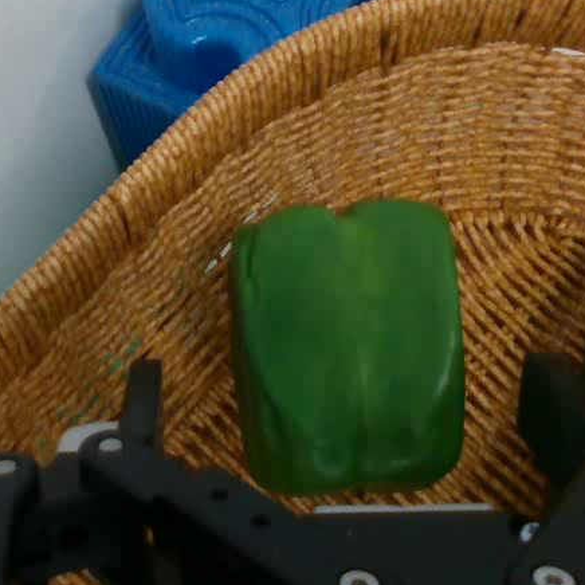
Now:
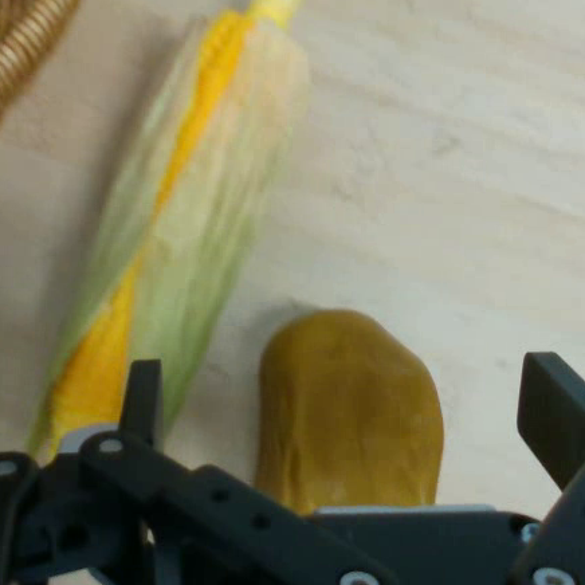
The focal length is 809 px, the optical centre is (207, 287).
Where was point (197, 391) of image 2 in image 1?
out of view
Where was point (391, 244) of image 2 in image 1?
out of view
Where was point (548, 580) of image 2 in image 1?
on the gripper
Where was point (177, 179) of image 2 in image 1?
out of view
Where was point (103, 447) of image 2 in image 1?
on the gripper
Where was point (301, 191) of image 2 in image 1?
out of view
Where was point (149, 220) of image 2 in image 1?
out of view
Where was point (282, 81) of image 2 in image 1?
out of view
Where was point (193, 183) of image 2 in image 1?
out of view
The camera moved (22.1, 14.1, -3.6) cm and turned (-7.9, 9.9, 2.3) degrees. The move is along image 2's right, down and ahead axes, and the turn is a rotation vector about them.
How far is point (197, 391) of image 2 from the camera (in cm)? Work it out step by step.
Match in image 1: out of view, so can't triangulate
Depth ≈ 28.9 cm
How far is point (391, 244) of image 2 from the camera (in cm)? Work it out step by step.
Match in image 1: out of view, so can't triangulate
Depth ≈ 30.9 cm
